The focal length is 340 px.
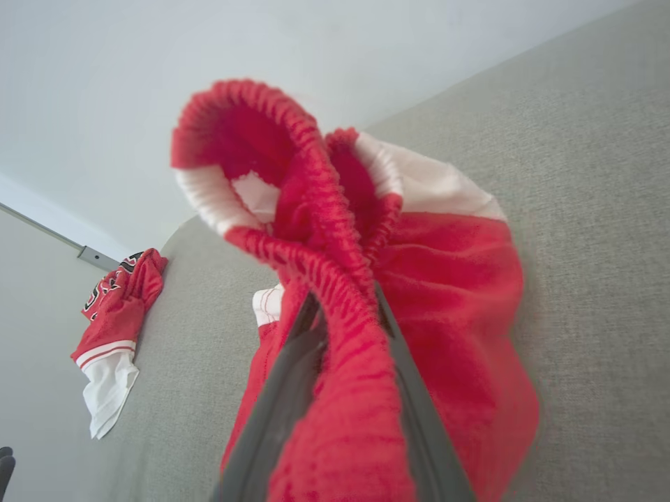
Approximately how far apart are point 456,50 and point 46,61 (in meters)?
0.689

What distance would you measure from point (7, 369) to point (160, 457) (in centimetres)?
86.0

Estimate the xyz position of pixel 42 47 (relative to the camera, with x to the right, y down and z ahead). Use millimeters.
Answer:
(-493, -345, 607)

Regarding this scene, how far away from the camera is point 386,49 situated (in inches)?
18.45

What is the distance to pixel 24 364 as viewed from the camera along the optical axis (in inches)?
34.33

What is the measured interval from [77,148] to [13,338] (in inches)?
20.47

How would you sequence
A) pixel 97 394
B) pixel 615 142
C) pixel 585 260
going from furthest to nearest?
1. pixel 97 394
2. pixel 615 142
3. pixel 585 260

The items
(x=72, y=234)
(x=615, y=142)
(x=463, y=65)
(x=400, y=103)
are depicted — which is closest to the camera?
(x=615, y=142)

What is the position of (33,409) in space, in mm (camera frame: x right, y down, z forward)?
(-764, 401, 852)

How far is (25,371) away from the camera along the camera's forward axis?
2.849ft

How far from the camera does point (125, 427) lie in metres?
0.365

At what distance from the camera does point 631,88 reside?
186 mm

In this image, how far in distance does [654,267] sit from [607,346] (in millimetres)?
40

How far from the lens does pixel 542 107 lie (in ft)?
0.730

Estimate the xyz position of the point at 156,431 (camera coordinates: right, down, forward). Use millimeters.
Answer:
(-170, 172, 320)

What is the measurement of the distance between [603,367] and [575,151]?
0.123 m

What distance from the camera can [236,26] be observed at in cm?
49.9

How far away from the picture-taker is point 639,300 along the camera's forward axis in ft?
0.429

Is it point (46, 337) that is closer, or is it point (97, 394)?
point (97, 394)

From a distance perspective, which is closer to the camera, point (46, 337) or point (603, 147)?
point (603, 147)

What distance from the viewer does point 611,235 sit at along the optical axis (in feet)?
0.495

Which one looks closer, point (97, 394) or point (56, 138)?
point (97, 394)

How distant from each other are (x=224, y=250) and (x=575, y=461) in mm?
386
